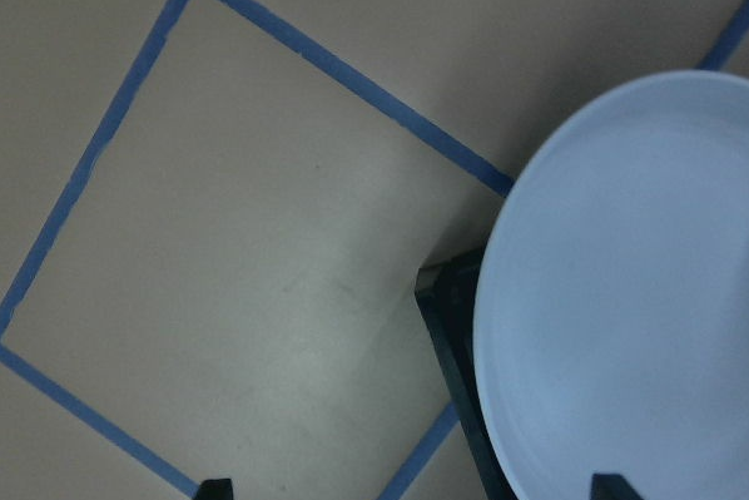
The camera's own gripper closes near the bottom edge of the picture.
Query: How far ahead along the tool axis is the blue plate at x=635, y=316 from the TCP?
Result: About 12.2 cm.
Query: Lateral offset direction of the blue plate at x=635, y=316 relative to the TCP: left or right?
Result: The answer is right.
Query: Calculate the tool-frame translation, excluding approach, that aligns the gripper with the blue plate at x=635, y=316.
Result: The gripper should go 11.7 cm right and 2.7 cm up.
